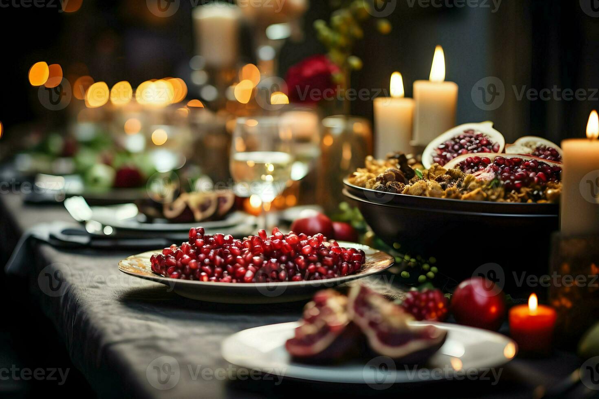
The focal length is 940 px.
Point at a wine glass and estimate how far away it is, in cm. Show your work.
Position in the image: (260, 160)
Endpoints: (259, 118), (264, 228)
Apparent size = √((264 − 259)² + (228 − 118)²) = 110 px
Real size ≈ 15.8 cm
Depth = focal length × real size / apparent size = 940 × 15.8 / 110 = 135.0 cm
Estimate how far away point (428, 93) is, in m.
1.25
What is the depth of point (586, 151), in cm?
91.7
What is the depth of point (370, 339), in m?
0.81
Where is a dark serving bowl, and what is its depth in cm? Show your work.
Position in the image: (465, 235)
Endpoints: (343, 192), (548, 255)
Apparent size = √((548 − 343)² + (255 − 192)²) = 214 px
Real size ≈ 23.4 cm
Depth = focal length × real size / apparent size = 940 × 23.4 / 214 = 102.8 cm
